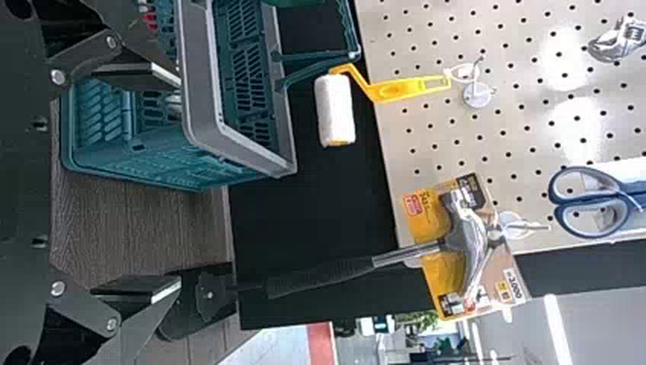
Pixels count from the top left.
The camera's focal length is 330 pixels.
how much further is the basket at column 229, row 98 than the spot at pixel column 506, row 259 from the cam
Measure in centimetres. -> By about 11.8cm.
